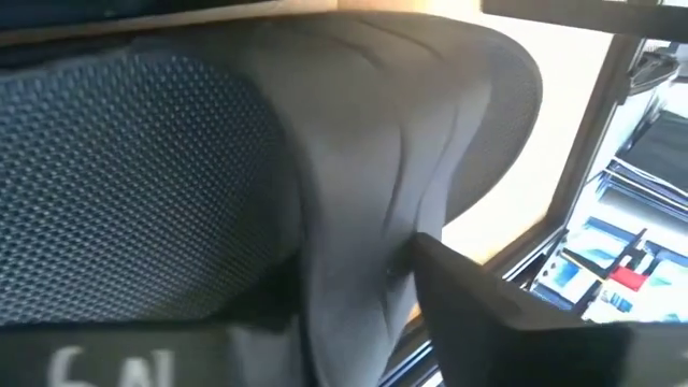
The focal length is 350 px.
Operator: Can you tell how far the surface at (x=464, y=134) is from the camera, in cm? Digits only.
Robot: 10.6
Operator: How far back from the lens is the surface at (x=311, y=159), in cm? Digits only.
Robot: 7.5
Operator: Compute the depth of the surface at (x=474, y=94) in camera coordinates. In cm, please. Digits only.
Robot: 10.1
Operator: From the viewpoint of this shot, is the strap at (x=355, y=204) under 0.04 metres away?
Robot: no
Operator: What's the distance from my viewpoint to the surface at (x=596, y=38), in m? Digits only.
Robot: 0.266
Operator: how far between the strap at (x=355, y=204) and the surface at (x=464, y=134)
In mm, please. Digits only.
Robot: 46
